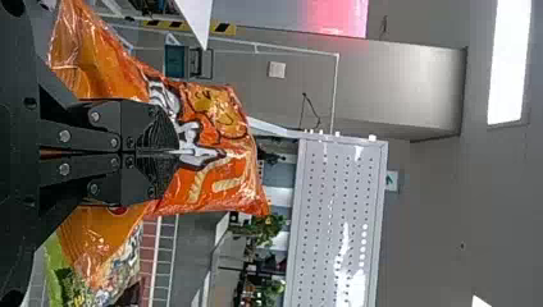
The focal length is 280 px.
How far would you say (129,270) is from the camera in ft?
1.63

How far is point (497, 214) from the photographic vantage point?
1.75m

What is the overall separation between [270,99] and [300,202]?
5.628ft

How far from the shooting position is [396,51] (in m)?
2.21

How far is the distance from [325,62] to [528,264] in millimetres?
1800

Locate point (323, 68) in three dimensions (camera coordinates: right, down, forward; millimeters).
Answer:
(414, -673, 2217)

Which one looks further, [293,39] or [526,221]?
[293,39]

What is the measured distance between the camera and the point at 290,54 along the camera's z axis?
222.4cm

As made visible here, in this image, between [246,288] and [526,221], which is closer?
[526,221]

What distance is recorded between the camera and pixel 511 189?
5.465ft

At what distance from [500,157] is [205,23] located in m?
1.98

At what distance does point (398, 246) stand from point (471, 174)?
1258mm

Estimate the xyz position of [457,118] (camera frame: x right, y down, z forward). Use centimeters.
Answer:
(147.8, -27.1, 218.3)

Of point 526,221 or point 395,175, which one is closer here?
point 526,221

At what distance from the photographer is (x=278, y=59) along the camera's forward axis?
222.4 centimetres

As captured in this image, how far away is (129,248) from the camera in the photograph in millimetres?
490

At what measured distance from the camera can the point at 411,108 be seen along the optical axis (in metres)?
2.19

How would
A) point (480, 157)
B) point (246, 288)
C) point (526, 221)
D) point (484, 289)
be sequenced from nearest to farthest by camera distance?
point (526, 221) < point (484, 289) < point (480, 157) < point (246, 288)

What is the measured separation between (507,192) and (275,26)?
2.02 m

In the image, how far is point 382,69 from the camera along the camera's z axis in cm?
221.0

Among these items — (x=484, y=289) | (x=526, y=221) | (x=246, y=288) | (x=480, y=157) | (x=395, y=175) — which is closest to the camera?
(x=526, y=221)

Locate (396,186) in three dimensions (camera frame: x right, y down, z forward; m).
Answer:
(1.418, 0.384, 3.144)

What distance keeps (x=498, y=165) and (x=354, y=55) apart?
49.82 inches
